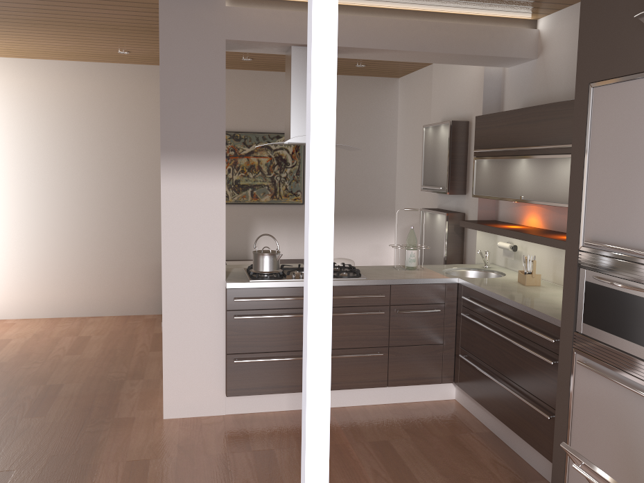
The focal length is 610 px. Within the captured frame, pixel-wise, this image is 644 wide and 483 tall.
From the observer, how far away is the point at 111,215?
260 inches

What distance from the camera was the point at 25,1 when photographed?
4.04 m

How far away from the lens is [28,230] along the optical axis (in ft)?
21.2

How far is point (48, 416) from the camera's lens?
4.03 m

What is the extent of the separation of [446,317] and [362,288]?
65 cm

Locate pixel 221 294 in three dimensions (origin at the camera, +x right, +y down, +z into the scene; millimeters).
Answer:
(-653, 347, 4002)

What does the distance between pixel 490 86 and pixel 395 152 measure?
2.48 metres

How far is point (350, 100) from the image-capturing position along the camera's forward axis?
700cm

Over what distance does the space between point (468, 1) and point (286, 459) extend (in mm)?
2980

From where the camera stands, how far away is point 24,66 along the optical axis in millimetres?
6259

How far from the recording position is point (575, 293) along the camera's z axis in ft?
9.51

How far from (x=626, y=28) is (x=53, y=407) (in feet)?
13.2

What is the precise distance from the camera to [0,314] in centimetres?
649

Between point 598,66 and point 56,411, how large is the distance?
3.81 m

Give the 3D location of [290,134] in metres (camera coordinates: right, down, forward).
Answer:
(-0.21, -0.71, 4.05)

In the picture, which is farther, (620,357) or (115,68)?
(115,68)

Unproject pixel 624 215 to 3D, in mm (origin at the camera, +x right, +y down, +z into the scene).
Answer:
(1270, -108, 2575)

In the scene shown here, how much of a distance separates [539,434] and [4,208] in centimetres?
559

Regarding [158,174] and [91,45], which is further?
[158,174]

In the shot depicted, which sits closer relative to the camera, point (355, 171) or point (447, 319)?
point (447, 319)

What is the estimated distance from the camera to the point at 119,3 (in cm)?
406

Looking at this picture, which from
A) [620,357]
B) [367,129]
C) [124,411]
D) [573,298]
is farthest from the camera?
[367,129]

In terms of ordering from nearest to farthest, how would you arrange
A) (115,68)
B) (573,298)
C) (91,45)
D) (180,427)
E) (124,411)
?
(573,298), (180,427), (124,411), (91,45), (115,68)
